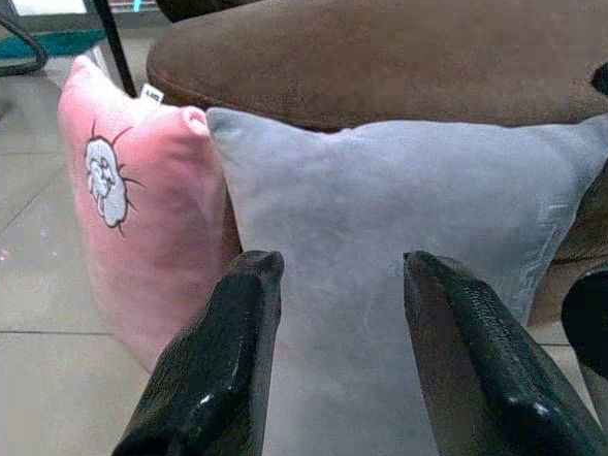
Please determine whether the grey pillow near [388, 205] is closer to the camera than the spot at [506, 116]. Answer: Yes.
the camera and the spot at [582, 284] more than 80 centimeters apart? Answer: No.
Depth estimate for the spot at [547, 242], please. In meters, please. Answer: 0.268 meters.
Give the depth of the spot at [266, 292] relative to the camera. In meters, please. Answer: 0.078 meters.
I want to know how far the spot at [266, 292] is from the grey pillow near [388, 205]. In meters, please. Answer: 0.190 meters.
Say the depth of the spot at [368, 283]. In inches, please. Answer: 10.8 inches.
